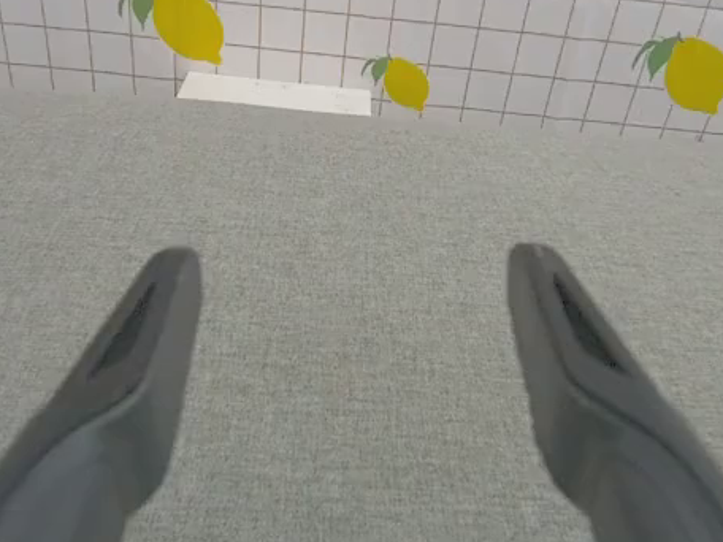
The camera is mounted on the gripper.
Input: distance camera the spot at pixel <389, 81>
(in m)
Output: 0.919
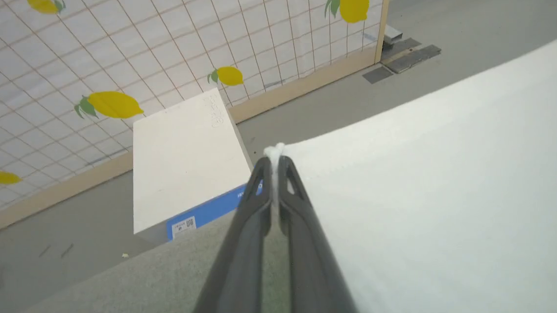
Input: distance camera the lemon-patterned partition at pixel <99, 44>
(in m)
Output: 0.411
